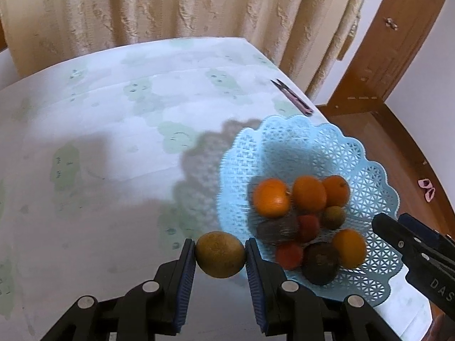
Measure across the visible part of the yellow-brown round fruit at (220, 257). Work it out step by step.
Real size: about 2.6 cm
Endpoints: (220, 231), (220, 278)
Size in the image = 278 - 231 = 47 px
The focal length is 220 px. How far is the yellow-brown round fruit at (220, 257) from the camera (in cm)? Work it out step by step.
Depth = focal length * real size / size in the image = 220 * 2.6 / 47 = 12.2 cm
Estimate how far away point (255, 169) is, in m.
0.22
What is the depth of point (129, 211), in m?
0.20
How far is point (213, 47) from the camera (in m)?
0.39
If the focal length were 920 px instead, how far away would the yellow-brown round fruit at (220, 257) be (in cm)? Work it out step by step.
Depth = focal length * real size / size in the image = 920 * 2.6 / 47 = 50.9 cm
